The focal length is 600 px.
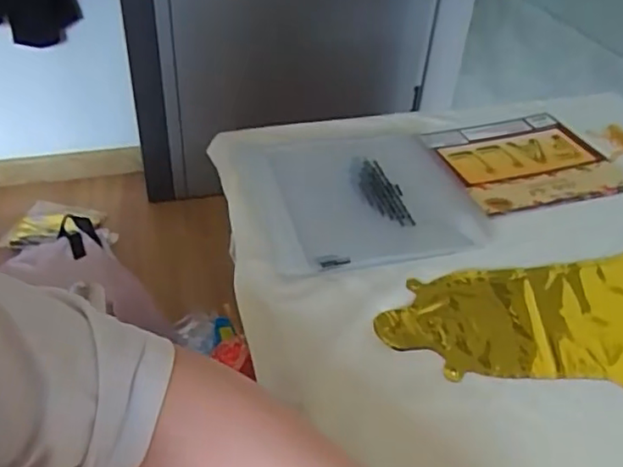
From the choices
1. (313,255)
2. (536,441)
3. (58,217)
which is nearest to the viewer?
(536,441)

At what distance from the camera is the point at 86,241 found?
4.192ft

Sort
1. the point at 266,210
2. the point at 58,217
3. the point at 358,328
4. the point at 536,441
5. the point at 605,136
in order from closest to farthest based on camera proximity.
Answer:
the point at 536,441 < the point at 358,328 < the point at 266,210 < the point at 605,136 < the point at 58,217

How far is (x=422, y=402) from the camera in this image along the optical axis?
0.443 m

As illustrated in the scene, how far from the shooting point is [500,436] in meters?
0.423

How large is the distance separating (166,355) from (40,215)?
1.593 meters

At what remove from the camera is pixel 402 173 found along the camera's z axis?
683 millimetres

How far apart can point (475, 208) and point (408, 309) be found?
0.175 m

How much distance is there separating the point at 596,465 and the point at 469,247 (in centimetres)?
21.8

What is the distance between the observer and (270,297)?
0.522 metres

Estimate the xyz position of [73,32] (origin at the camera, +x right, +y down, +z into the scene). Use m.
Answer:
(-0.660, -0.557, 1.623)

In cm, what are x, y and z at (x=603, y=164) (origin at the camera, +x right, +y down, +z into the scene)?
(33.8, -8.0, 71.5)

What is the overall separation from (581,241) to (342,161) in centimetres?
25.8

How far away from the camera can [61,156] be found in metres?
1.876

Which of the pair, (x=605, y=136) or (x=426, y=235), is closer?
(x=426, y=235)

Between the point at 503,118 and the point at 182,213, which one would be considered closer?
the point at 503,118

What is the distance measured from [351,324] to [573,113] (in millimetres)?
524

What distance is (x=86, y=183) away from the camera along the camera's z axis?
192.0 cm

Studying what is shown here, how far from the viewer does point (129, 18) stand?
5.040ft

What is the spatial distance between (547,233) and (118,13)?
1.314 metres

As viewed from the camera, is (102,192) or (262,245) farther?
(102,192)

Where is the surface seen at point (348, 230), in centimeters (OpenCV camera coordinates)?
(3.5, -0.3, 57.4)

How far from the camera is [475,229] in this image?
597mm
